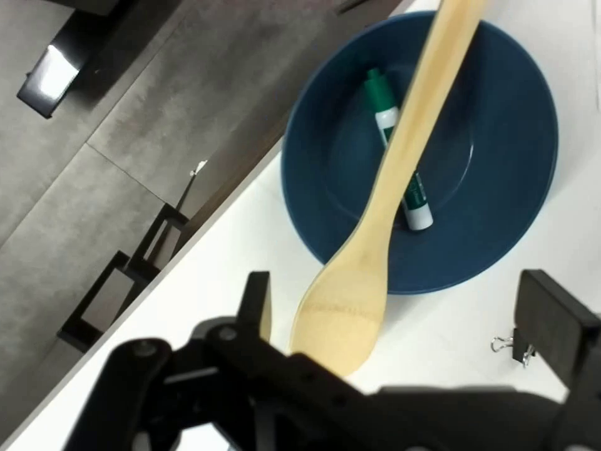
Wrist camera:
**Question:** Camera-to-blue bowl at (505, 206) range? [mm]
**Answer:** approx. 333mm

**Question:** Distance of the spot at (100, 260) from the lens? [mm]
**Answer:** approx. 1236mm

**Question:** Which is the more faraway one, the wooden spoon at (389, 188) or the spot at (173, 374)?
**Answer:** the wooden spoon at (389, 188)

**Question:** Distance between the wooden spoon at (389, 188) and the spot at (173, 374) please
[mm]
**Answer:** approx. 201mm

**Question:** Is the distance from the camera to the spot at (177, 190) greater than the distance to the spot at (357, 285)?
**Answer:** yes

